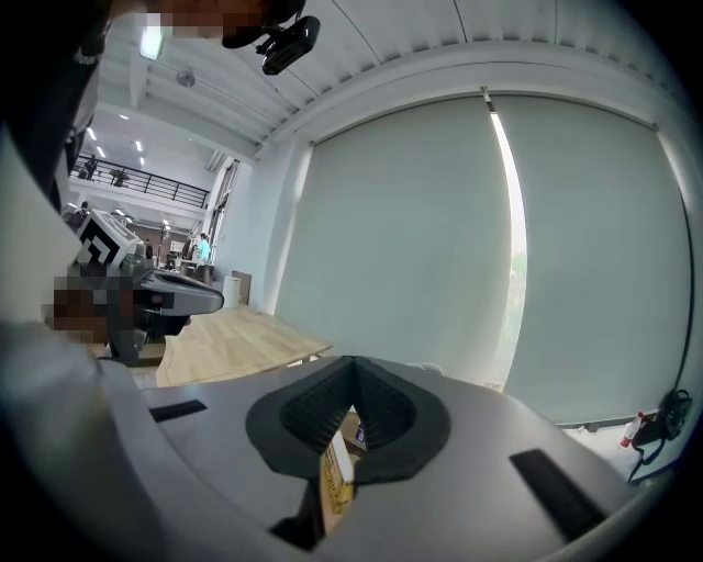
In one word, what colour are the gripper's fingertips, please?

Black

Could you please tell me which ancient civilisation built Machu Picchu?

Machu Picchu was built by the Inca.

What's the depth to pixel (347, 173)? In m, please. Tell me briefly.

Somewhere near 1.27 m.

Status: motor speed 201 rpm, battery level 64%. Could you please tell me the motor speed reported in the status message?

201 rpm

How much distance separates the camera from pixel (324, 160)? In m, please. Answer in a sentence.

It's 1.45 m away.

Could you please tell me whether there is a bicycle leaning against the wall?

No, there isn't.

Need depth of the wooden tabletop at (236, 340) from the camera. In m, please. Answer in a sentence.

I'd say 0.68 m.

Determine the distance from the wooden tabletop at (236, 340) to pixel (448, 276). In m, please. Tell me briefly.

Looks like 1.14 m.

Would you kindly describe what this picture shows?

A wide-angle view over a gripper with black fingertips shows large pale blinds, a wooden tabletop, another handheld device on the left, and a bright open indoor space with a balcony railing behind.

